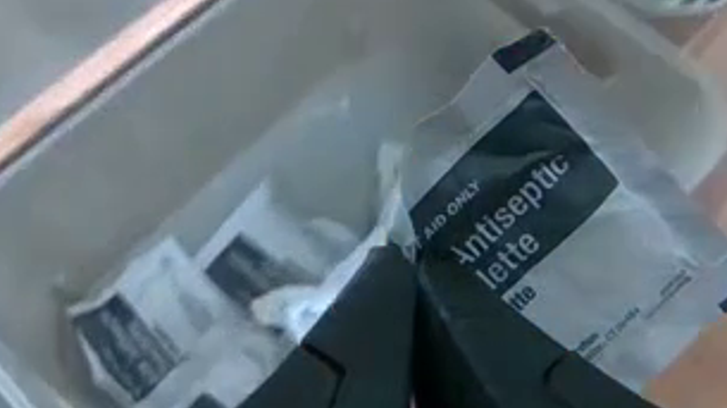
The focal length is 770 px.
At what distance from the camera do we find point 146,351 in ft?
0.832

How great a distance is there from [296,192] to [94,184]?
3.08 inches

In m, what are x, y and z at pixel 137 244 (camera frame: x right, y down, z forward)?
(-0.080, 0.014, 0.270)

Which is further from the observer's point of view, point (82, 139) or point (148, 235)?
point (148, 235)

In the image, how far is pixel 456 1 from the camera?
27.6 cm

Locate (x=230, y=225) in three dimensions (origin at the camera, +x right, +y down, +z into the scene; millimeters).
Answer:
(-48, 8, 277)

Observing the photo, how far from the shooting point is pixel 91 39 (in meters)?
1.290

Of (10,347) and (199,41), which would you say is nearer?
(10,347)

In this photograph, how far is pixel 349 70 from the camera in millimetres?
309

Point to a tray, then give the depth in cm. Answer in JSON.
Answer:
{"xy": [199, 139], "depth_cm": 26.5}

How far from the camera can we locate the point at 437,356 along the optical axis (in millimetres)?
86

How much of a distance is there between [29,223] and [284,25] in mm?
105

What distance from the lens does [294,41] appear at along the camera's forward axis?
274 mm

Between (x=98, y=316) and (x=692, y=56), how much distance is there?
26.0cm

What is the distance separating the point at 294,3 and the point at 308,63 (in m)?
0.036

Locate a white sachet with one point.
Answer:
[575,227]

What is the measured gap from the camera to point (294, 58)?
0.281m

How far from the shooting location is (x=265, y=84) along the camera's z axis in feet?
0.906

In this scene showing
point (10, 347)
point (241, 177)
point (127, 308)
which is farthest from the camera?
point (241, 177)
